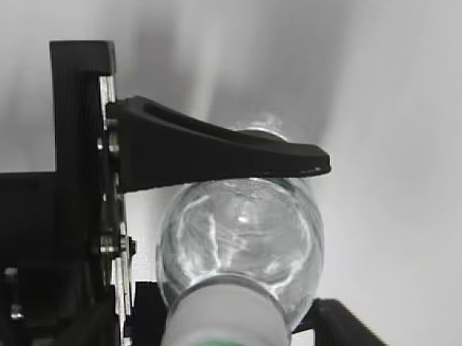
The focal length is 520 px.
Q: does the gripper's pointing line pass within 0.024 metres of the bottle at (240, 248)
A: Yes
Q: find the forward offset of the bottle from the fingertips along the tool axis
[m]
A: 0.041 metres.
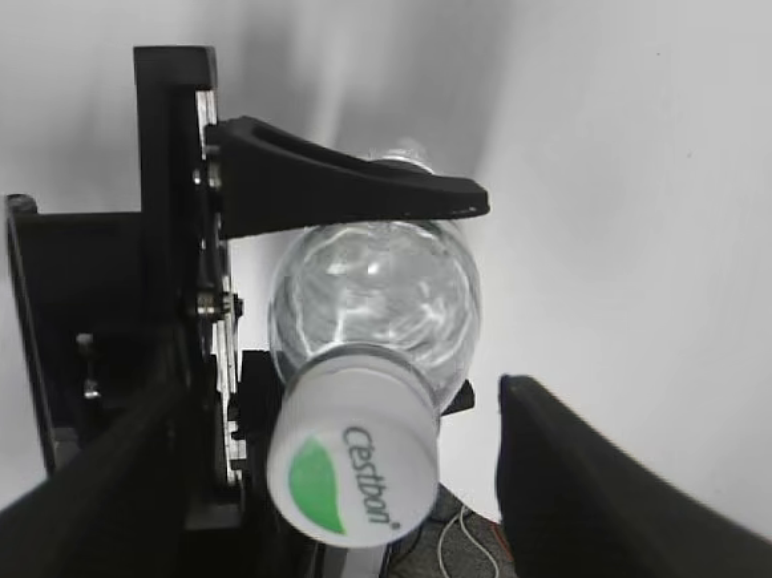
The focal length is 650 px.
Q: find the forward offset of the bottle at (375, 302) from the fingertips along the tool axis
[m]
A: 0.042 metres.
